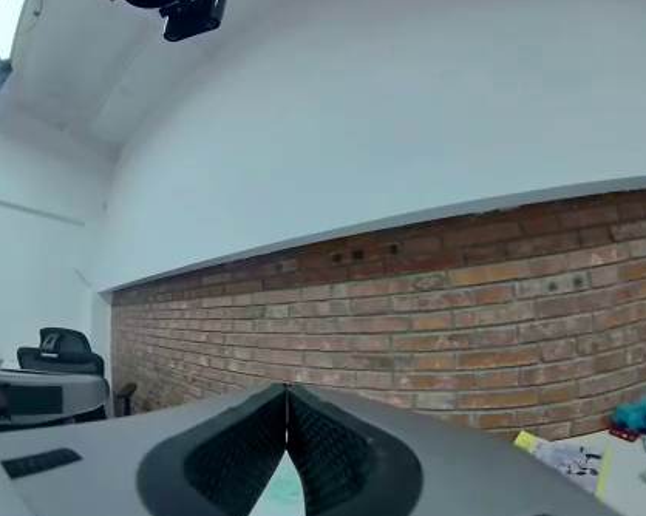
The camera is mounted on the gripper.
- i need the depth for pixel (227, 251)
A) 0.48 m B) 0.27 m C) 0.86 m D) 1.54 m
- C)
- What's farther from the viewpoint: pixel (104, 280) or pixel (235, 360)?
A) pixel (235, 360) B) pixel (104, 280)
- B)
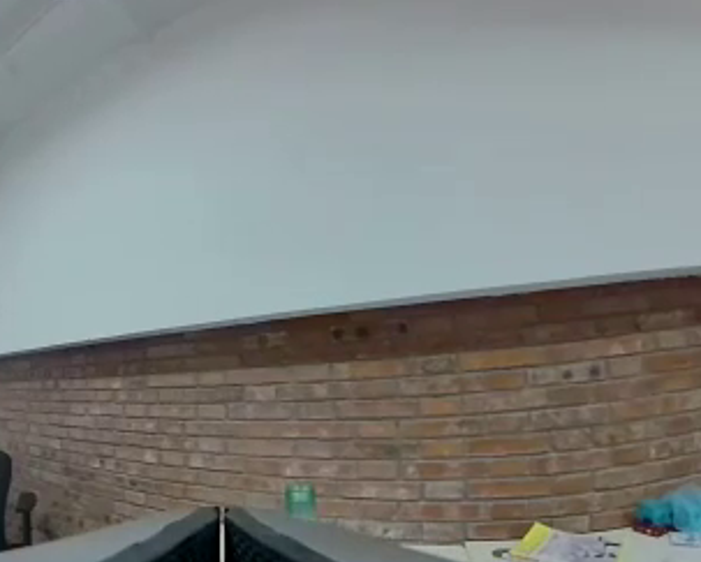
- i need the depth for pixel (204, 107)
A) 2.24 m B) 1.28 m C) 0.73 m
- B)
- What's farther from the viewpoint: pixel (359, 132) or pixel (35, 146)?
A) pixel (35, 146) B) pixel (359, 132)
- A)
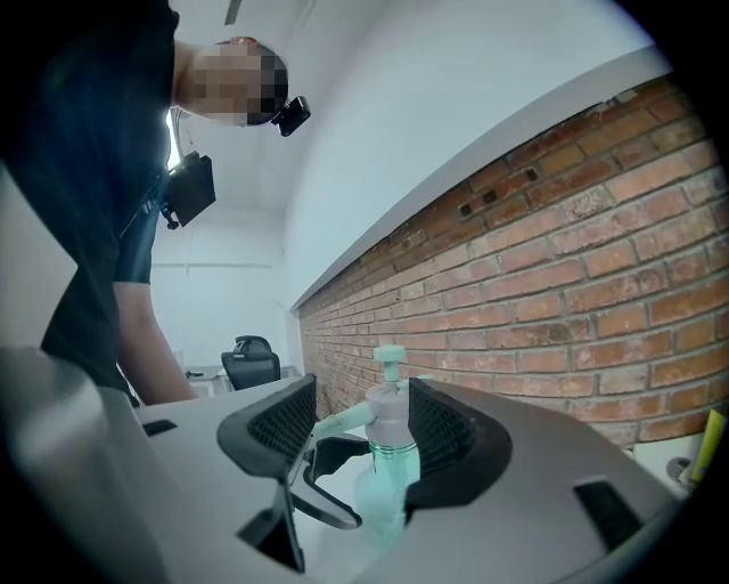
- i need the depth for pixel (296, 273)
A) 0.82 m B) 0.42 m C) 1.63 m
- C)
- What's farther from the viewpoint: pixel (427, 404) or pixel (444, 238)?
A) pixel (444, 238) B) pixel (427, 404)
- A)
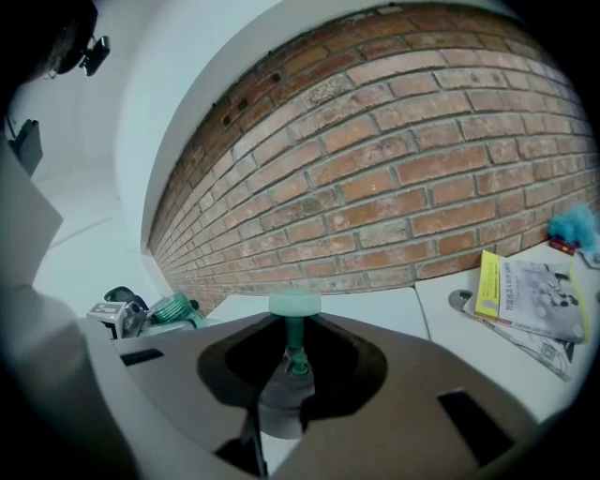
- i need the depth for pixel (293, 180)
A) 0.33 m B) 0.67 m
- A)
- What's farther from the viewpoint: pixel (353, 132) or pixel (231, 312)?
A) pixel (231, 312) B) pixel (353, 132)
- A)
